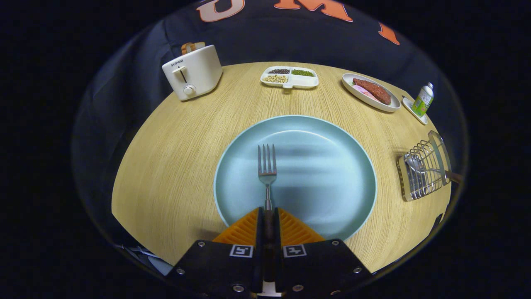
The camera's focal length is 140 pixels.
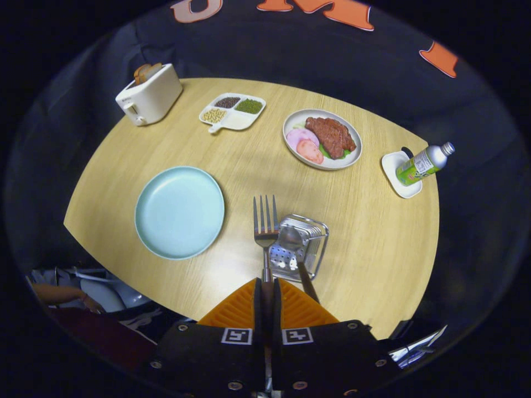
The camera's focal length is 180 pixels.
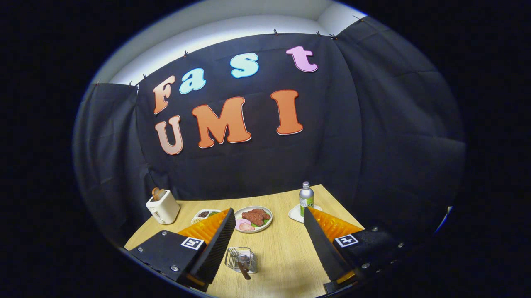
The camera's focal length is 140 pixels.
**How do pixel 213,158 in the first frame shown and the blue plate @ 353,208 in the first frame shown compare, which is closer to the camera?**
blue plate @ 353,208 in the first frame shown

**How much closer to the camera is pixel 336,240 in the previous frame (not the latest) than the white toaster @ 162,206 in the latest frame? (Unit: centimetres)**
16.6

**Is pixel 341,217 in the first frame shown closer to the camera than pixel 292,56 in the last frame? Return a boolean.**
True

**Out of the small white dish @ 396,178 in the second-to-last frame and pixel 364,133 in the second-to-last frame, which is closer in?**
small white dish @ 396,178 in the second-to-last frame

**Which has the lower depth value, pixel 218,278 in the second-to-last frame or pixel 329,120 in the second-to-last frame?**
pixel 218,278 in the second-to-last frame

